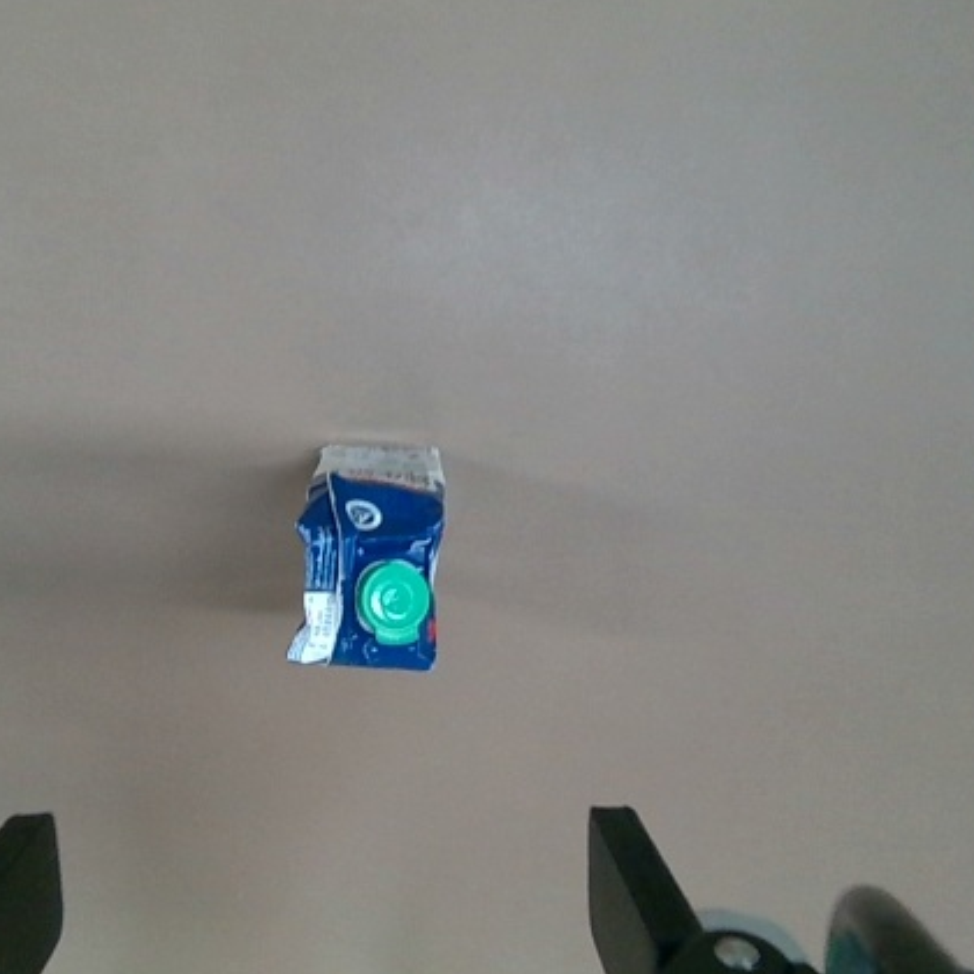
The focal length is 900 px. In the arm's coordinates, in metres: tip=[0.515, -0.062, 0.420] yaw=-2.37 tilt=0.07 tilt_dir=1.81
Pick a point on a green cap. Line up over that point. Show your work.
Green cap: pixel (390, 587)
Where the gripper would land: (371, 542)
Gap right in the image ≈ 0.008 m
Gap up in the image ≈ -0.019 m
Image right, in the arm's axes = (cos(yaw), sin(yaw)) = (cos(-2.37), sin(-2.37)) = (-0.717, -0.697)
Image up, in the arm's axes = (-sin(yaw), cos(yaw)) = (0.697, -0.717)
Move = gap right × image right + gap up × image up = 0.008 × (-0.717, -0.697) + (-0.019) × (0.697, -0.717) = (-0.019, 0.008) m
New position = tip + move = (0.515, -0.062) + (-0.019, 0.008) = (0.496, -0.054) m
Length of the move = √((-0.019)² + 0.008²) = 0.021 m
Lined up before the move (within 0.02 m)? 0.021 ≥ 0.02, so no
